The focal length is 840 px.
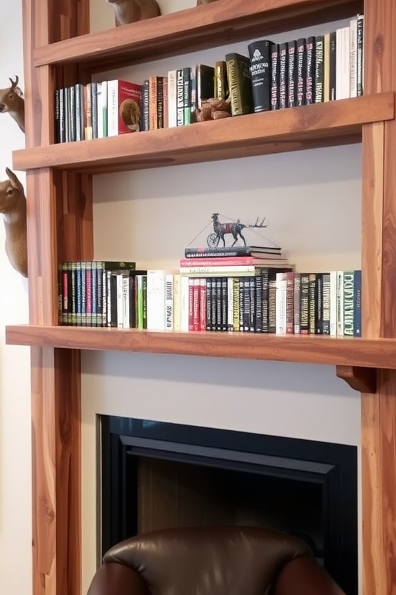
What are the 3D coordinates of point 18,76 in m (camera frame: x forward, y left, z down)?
(3.42, 0.71, -0.88)

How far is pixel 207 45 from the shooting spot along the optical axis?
284 centimetres

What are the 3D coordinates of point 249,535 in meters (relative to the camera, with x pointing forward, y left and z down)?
(2.60, -0.16, 0.75)

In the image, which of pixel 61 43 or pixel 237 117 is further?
pixel 61 43

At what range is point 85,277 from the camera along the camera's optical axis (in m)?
2.99

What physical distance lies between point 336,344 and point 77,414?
132 cm

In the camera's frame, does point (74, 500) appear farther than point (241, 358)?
Yes

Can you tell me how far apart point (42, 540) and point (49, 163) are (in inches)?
55.3

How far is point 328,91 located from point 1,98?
1436mm

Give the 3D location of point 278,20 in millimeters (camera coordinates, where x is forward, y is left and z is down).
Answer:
(2598, -244, -834)

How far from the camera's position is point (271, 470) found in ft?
9.07

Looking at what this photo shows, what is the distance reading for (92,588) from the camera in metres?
2.38

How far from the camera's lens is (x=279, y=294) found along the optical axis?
8.12 feet

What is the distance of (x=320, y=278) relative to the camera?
2431 millimetres

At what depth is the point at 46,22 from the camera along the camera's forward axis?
3082mm

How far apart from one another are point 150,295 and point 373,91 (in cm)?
98

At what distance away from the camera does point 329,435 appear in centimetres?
258

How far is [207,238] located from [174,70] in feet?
1.84

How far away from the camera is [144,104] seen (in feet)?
9.32

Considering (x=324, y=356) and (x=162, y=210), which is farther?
(x=162, y=210)

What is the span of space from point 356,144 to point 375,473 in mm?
966
